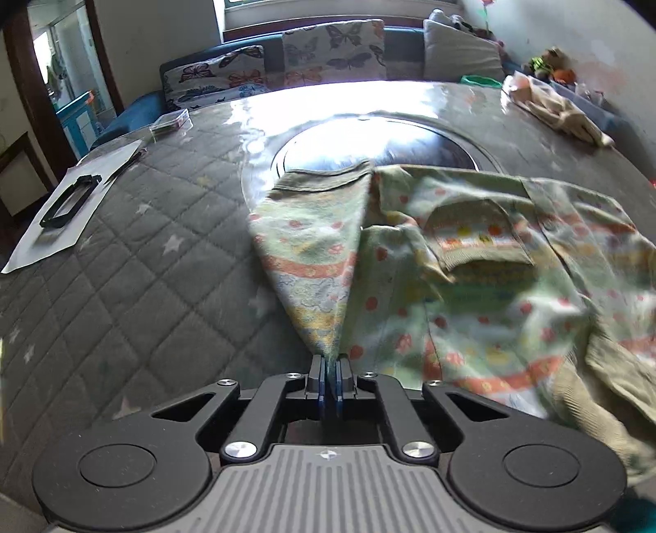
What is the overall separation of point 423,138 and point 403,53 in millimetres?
1723

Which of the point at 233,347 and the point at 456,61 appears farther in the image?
the point at 456,61

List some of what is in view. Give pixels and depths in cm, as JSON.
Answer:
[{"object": "quilted counter", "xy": [135, 262], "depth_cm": 23.6}]

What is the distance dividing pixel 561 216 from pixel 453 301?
151mm

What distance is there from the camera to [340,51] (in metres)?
1.337

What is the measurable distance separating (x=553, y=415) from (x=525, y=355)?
0.133 feet

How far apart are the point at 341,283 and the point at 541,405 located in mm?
136

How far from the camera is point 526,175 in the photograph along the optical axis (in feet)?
0.958

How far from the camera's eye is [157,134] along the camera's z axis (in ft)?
1.442

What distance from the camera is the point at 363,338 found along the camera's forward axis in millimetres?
169

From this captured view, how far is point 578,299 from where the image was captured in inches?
6.10

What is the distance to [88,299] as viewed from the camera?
214 millimetres

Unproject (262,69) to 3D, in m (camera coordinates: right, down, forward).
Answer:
(-0.392, -1.253, 1.369)

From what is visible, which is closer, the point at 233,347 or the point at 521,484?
the point at 521,484

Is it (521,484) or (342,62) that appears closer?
(521,484)

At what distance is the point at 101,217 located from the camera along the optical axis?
0.293 m

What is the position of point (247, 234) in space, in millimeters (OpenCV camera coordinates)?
(-70, -46, 246)

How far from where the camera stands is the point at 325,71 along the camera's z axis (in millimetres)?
1397
